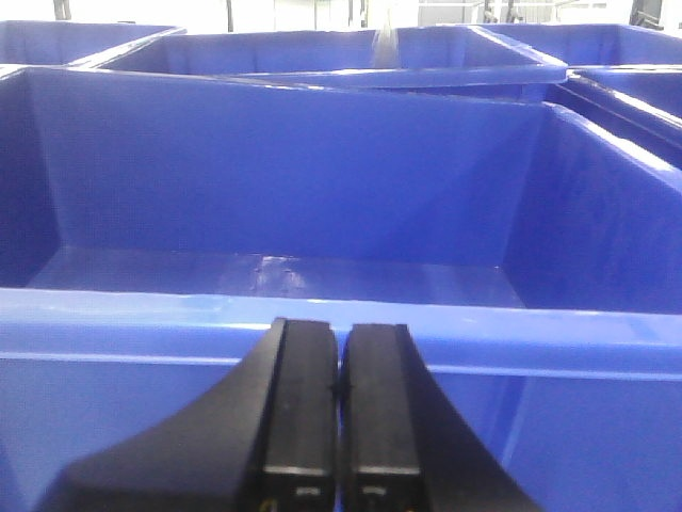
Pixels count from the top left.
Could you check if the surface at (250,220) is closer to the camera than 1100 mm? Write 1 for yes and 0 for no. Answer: 1
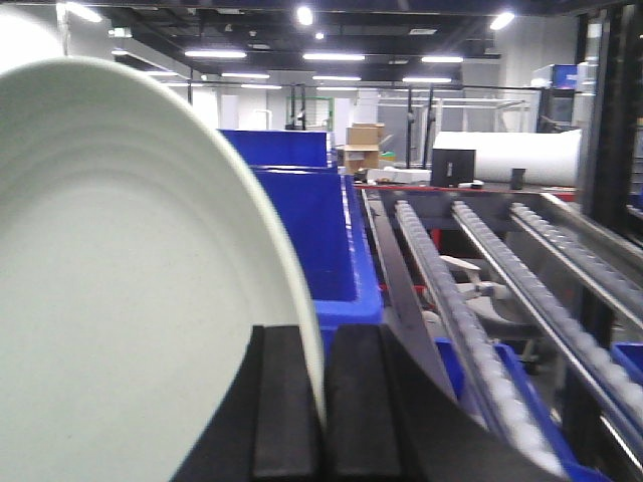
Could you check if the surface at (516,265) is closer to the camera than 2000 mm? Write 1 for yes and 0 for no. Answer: 1
